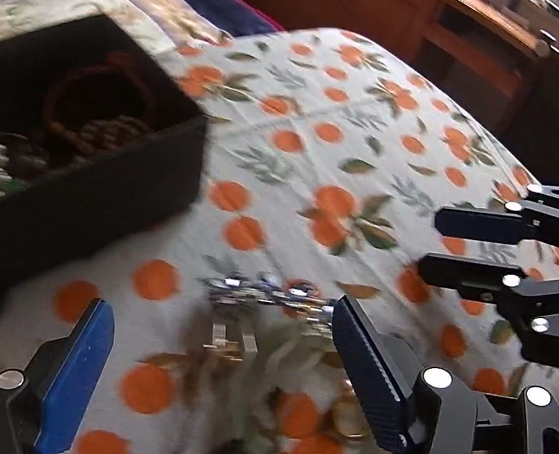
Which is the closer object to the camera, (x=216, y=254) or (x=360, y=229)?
(x=216, y=254)

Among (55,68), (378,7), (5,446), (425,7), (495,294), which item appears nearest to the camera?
(5,446)

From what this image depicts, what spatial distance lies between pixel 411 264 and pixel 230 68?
196 millimetres

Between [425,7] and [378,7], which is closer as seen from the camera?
[425,7]

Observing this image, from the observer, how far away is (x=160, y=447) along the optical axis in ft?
0.40

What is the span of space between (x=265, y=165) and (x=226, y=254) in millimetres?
67

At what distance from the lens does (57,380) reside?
2.74 inches

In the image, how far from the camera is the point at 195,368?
14.4cm

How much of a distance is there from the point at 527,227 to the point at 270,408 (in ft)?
0.53

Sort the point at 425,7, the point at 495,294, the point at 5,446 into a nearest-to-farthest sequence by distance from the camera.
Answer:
the point at 5,446
the point at 495,294
the point at 425,7

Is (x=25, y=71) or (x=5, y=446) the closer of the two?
(x=5, y=446)

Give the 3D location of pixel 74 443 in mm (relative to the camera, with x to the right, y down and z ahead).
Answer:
(-73, 84, 111)

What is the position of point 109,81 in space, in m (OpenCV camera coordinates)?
(-0.100, -0.087, 0.198)

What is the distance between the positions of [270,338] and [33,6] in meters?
1.19

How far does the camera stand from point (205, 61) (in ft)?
0.90

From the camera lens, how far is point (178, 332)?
0.494 ft

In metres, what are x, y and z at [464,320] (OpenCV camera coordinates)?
(0.105, 0.053, 0.192)

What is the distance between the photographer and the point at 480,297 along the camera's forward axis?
0.16 metres

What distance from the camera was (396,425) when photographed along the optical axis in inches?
2.78

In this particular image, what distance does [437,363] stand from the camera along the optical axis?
17.2cm

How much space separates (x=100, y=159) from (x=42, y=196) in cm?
2.5

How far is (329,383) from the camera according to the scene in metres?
0.15

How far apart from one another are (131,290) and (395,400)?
0.398ft
